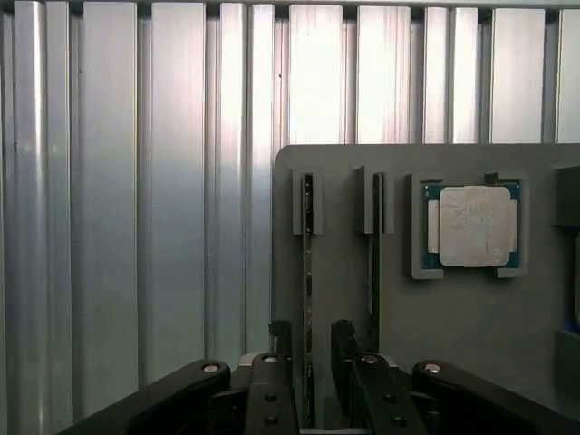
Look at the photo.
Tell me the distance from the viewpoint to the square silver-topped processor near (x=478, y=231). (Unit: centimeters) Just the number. 18.9
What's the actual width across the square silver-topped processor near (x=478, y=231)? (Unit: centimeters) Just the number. 4.1
